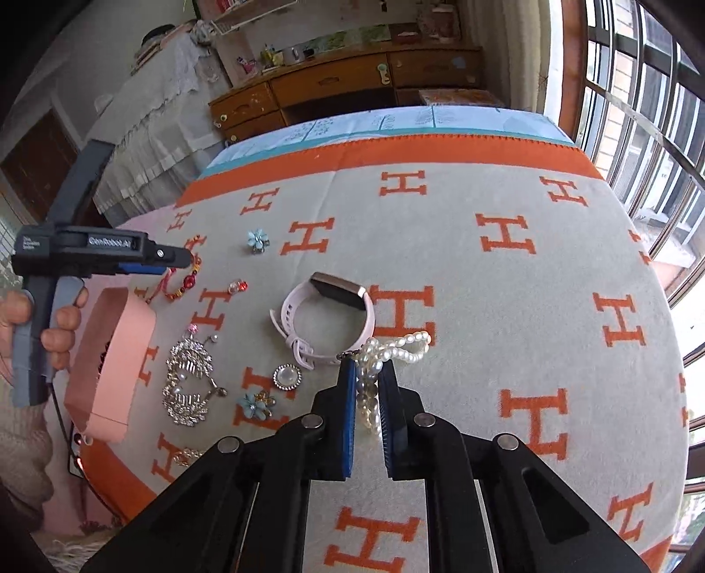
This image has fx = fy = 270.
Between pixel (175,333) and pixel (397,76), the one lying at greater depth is pixel (397,76).
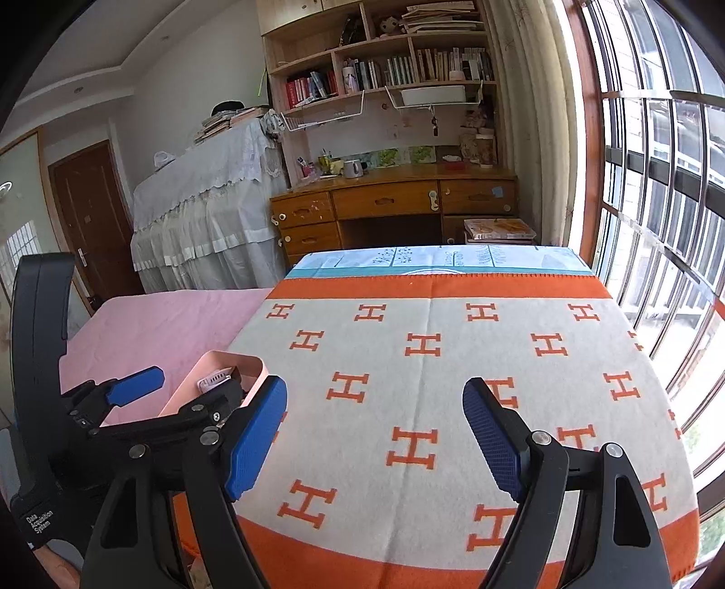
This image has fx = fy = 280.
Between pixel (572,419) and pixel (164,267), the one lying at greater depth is pixel (164,267).
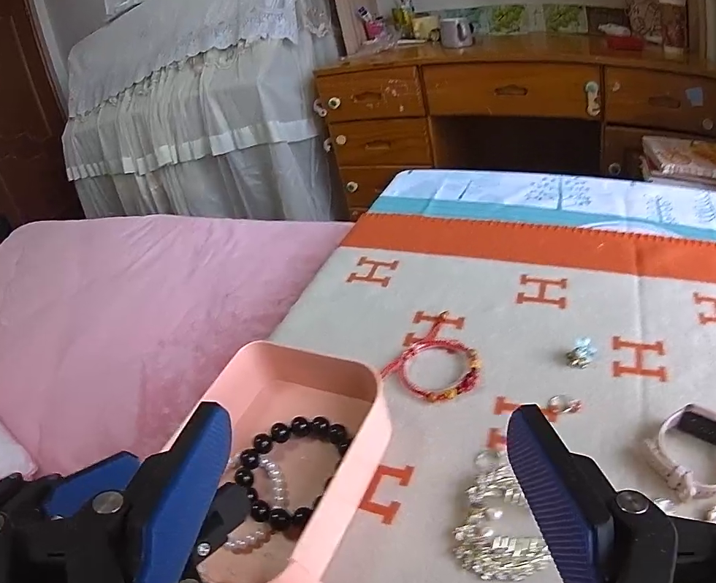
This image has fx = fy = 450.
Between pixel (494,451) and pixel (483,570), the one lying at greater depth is pixel (494,451).
